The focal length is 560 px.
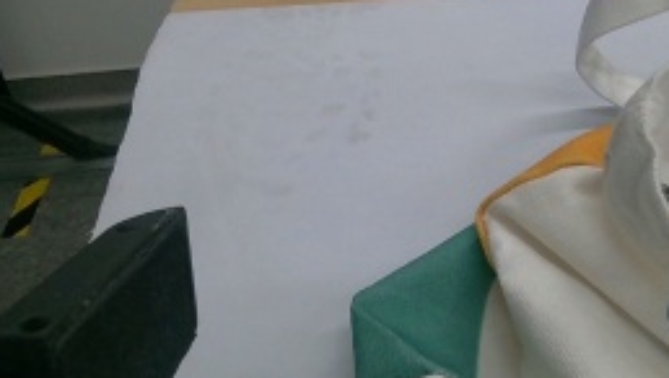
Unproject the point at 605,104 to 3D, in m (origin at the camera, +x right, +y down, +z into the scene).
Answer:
(0.152, -0.047, 0.305)

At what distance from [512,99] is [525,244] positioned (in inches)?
6.04

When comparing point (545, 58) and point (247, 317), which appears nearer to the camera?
point (247, 317)

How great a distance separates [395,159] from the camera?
27.5 centimetres

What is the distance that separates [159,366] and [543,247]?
0.13 m

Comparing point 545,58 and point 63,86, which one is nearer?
point 545,58

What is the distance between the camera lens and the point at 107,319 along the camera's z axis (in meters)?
0.07

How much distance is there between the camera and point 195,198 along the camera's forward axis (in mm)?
259

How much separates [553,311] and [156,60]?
295 millimetres

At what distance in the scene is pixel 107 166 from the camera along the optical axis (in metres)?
1.26

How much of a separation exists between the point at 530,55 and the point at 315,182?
18.2cm

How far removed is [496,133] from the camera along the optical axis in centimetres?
28.8

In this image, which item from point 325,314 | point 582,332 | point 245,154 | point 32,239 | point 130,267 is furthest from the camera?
point 32,239

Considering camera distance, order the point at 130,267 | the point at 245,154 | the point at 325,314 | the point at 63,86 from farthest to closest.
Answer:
the point at 63,86
the point at 245,154
the point at 325,314
the point at 130,267

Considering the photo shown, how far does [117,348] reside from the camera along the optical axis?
0.244ft

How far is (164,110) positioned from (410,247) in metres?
0.17

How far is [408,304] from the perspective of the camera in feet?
0.60

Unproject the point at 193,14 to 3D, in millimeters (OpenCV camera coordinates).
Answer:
(-102, -127, 419)

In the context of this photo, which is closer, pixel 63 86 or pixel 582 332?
pixel 582 332

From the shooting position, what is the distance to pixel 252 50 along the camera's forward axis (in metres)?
0.37

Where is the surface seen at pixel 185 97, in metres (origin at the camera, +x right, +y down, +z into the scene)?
(-0.084, -0.052, 0.329)

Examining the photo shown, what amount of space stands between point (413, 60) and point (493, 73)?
0.166 ft

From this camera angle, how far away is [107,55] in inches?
56.68
